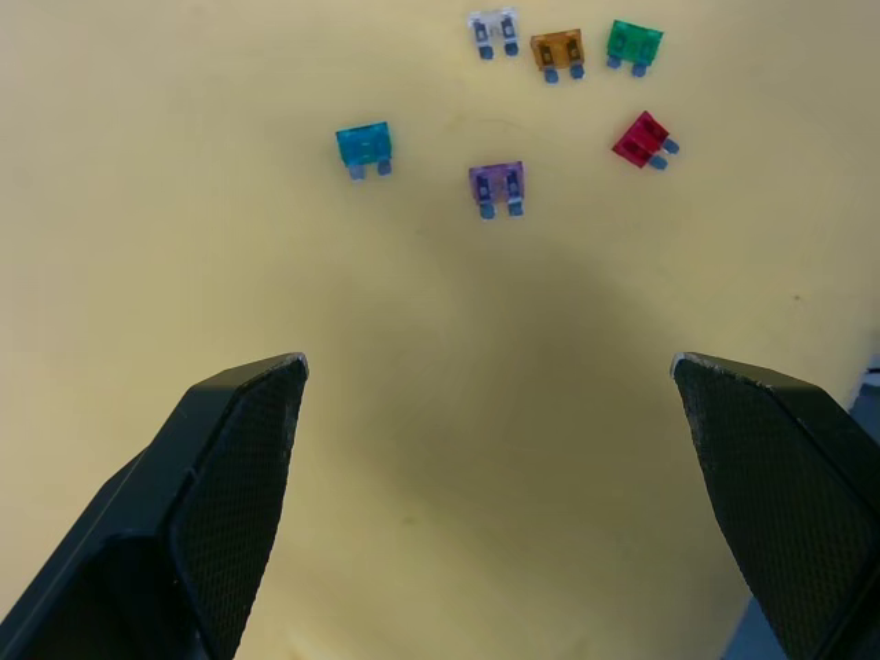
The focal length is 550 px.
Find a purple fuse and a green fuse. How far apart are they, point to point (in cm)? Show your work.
Purple fuse: at (497, 184), depth ≈ 18.5 cm
Green fuse: at (634, 44), depth ≈ 19.6 cm
Gap across the image ≈ 7.4 cm
Depth gap = 19.6 - 18.5 = 1.1 cm
Total distance = √(gap across the image² + depth gap²) = √(7.4² + 1.1²) = 7.5 cm
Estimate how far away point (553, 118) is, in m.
0.20
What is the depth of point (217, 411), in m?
0.07
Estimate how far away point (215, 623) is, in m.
0.06
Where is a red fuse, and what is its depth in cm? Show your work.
Location: (646, 138)
Opposite edges: (629, 130), (667, 163)
Span in pixels = √((667 - 629)² + (163 - 130)²) = 50 px
Real span ≈ 1.8 cm
Depth = focal length × real span / span in pixels = 550 × 1.8 / 50 = 19.8 cm
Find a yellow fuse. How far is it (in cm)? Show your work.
Location: (560, 48)
Opposite edges: (536, 61), (583, 53)
Span in pixels = √((583 - 536)² + (61 - 53)²) = 48 px
Real span ≈ 1.8 cm
Depth = focal length × real span / span in pixels = 550 × 1.8 / 48 = 20.6 cm
